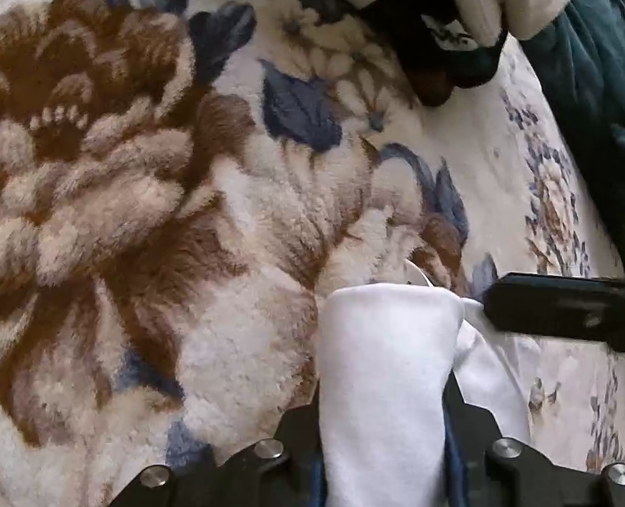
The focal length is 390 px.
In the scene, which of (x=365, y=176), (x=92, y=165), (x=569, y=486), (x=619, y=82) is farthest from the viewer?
(x=619, y=82)

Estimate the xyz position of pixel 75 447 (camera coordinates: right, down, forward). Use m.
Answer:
(-0.079, 0.058, 0.095)

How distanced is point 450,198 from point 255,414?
0.187 m

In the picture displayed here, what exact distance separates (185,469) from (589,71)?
0.616 metres

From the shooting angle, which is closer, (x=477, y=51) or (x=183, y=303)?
(x=183, y=303)

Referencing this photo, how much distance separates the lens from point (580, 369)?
13.73 inches

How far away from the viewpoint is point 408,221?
214 millimetres

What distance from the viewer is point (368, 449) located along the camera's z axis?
0.080 metres

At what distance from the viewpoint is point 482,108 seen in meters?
0.309

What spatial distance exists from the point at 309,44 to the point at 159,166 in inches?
4.45

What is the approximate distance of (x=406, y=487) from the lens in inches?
2.99

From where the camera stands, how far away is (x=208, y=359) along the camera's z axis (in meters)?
0.131

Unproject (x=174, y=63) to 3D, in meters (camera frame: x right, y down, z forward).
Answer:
(-0.062, -0.080, 0.143)

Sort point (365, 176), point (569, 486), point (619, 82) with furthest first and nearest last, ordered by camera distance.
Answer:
point (619, 82) → point (365, 176) → point (569, 486)

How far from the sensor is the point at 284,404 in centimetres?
14.4

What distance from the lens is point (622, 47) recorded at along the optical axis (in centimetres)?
39.1

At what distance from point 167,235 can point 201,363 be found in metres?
0.046

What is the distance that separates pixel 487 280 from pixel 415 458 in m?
0.209

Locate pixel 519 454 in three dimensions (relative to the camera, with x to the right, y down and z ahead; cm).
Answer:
(4.2, 4.2, 6.5)

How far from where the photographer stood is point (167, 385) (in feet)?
0.392

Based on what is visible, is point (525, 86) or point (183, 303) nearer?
point (183, 303)

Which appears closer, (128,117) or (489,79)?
(128,117)

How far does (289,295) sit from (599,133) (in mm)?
514
